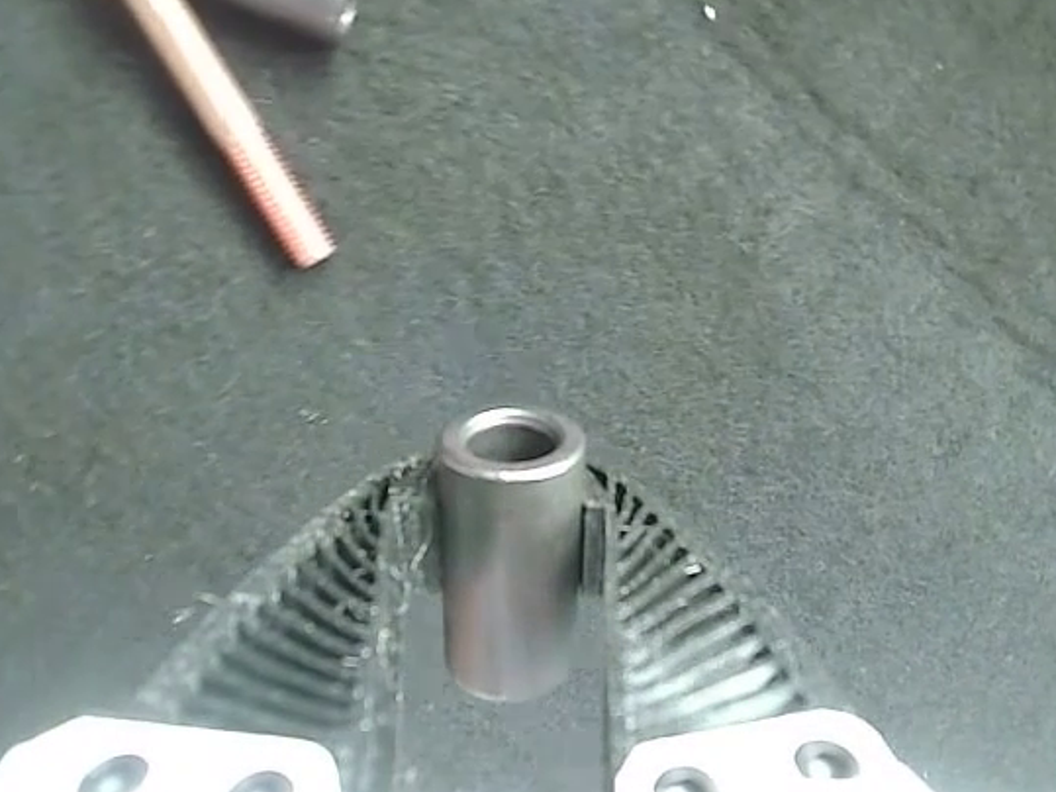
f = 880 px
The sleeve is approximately 20 millimetres in width.
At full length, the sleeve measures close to 43 millimetres.
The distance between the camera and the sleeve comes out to 119 millimetres.
